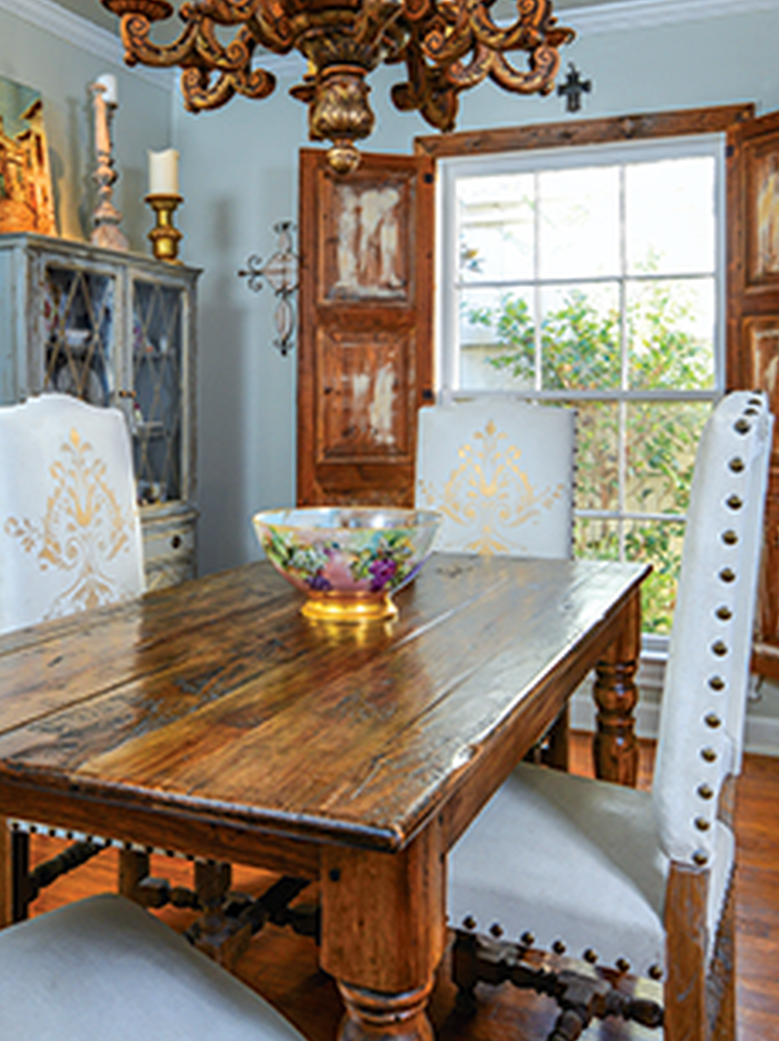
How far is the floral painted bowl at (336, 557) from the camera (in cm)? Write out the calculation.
Edges: (253, 520), (440, 520)
Physical size ≈ 32.5 cm
Apparent size = 440 − 253 = 187 px
Focal length ≈ 1020 px
Distance from the camera = focal length × physical size / apparent size = 1020 × 32.5 / 187 = 177.3 cm
